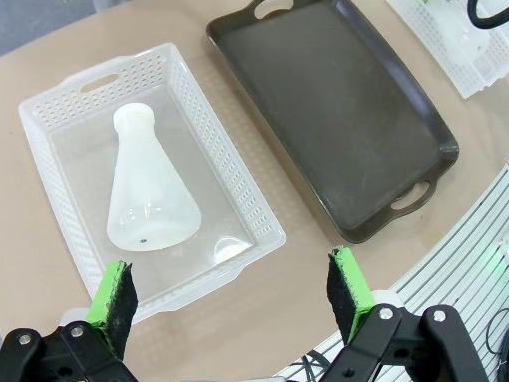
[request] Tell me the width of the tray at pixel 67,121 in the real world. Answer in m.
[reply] 0.210
